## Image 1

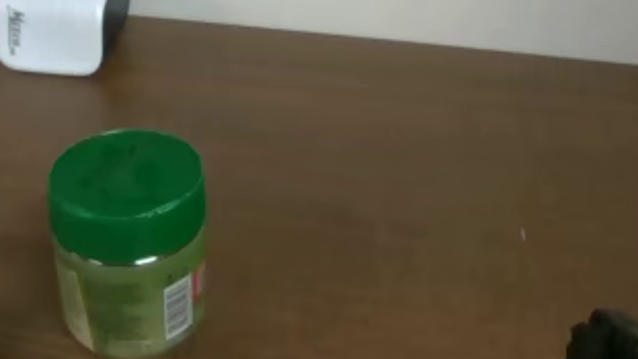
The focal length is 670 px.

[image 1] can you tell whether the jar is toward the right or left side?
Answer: Left
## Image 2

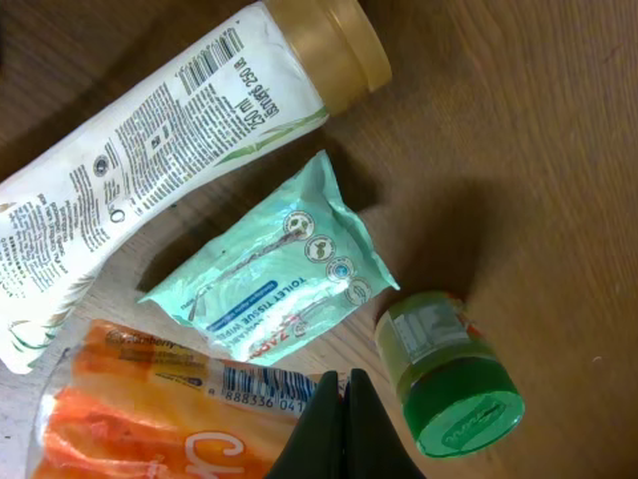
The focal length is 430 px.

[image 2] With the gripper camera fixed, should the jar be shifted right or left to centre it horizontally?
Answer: Left
